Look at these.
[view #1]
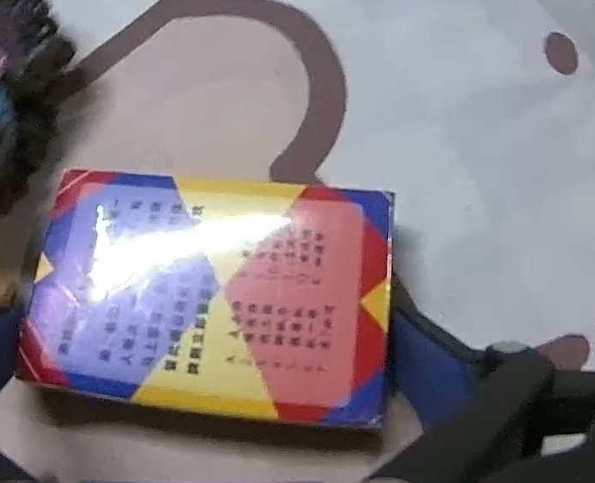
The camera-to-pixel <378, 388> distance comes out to 125 mm.
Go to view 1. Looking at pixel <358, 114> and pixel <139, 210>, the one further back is pixel <358, 114>.
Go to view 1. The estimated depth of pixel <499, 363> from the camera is 94 mm.
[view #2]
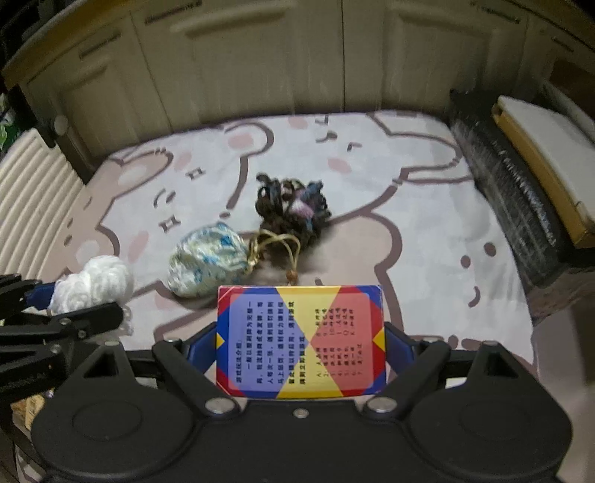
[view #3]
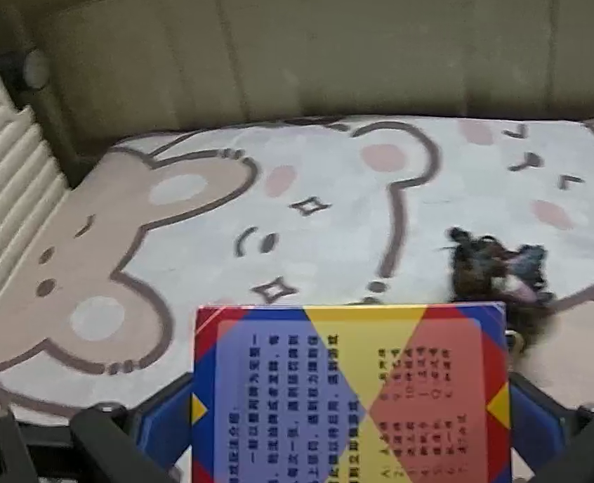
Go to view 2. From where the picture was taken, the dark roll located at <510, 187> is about 264 mm away.
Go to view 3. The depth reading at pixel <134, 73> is 599 mm.
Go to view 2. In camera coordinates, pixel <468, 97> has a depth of 356 mm.
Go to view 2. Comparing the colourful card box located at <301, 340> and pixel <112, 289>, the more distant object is pixel <112, 289>.
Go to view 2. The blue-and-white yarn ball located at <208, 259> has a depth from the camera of 259 mm.
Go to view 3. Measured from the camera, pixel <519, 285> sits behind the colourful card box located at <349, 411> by 201 mm.
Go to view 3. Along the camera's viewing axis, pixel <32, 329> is 448 mm out.
